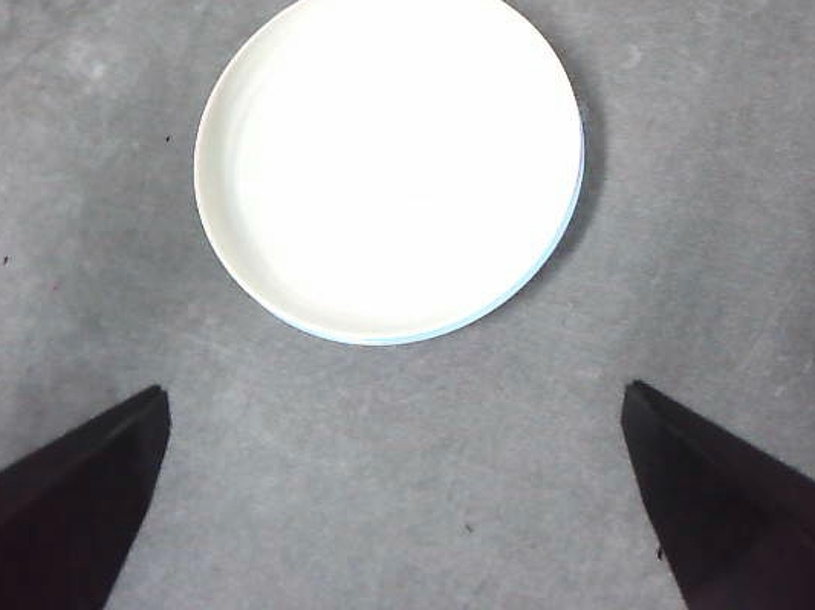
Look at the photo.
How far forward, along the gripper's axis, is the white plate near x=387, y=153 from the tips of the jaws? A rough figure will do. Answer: 11 in
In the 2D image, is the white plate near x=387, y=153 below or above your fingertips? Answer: above
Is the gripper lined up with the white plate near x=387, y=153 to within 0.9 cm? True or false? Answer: false
